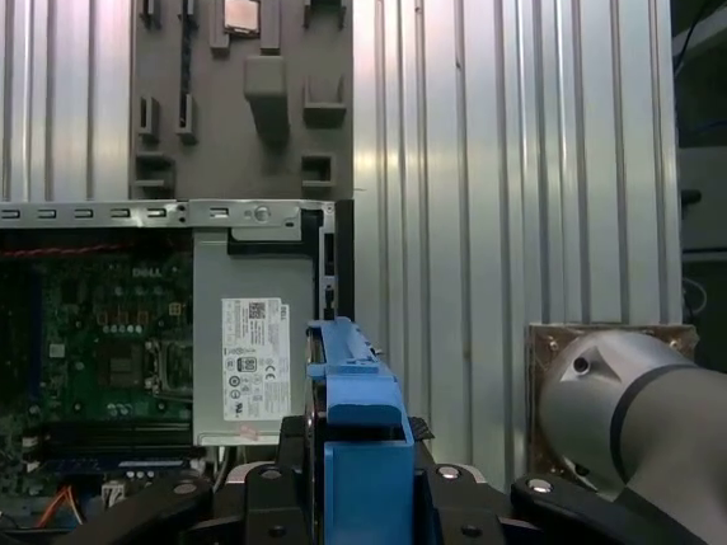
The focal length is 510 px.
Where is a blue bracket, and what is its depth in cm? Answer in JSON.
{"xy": [366, 469], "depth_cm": 11.7}
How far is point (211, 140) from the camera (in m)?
0.476
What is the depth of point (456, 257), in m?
0.487
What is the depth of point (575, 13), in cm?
50.5
